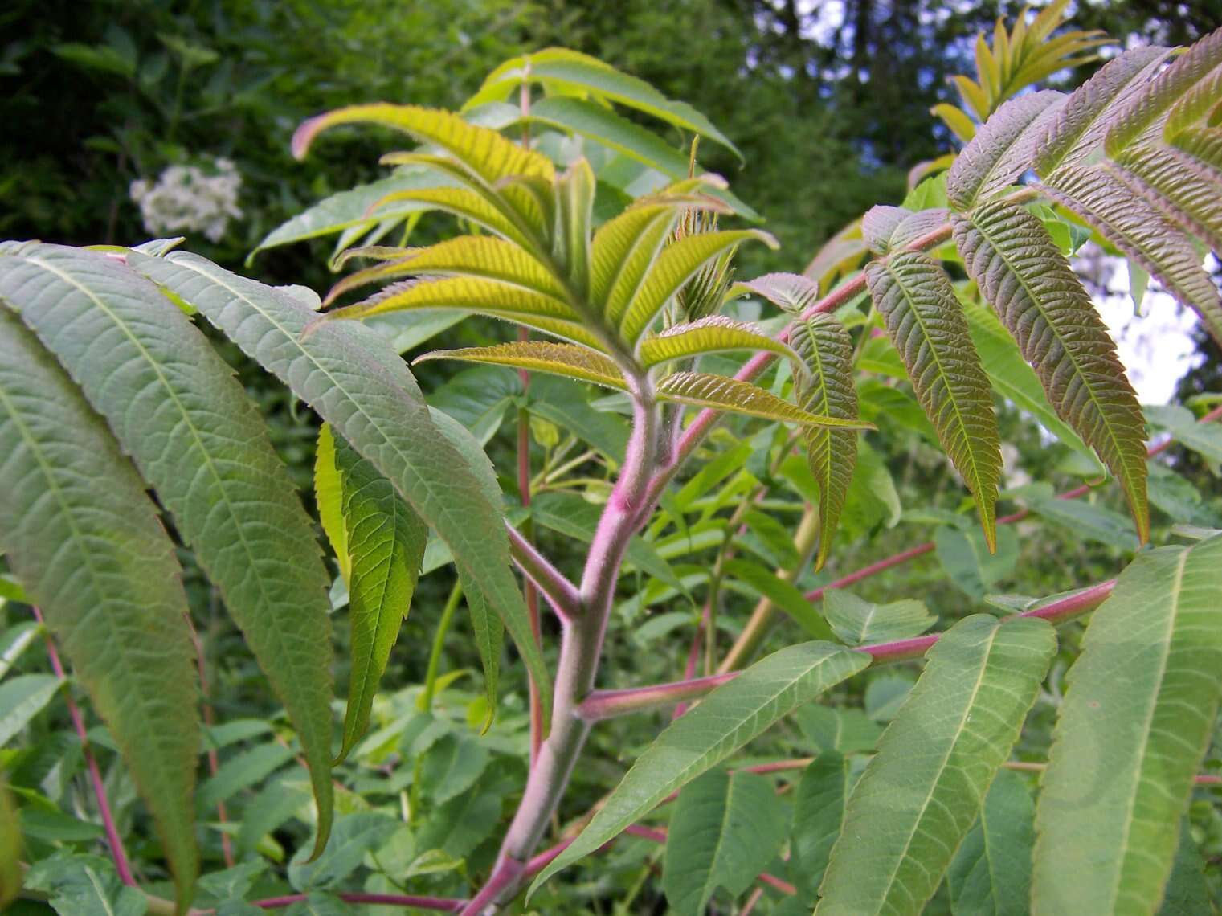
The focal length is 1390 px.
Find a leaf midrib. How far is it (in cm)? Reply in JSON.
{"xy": [206, 460], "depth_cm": 20.0}
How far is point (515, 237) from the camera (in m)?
0.210
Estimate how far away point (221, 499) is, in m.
0.197
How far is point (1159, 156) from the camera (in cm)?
24.1
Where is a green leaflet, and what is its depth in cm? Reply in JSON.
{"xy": [373, 423], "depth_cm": 21.6}
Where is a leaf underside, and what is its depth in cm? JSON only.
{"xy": [1060, 337], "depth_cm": 23.2}
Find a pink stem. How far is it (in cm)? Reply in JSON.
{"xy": [879, 656], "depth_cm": 25.9}
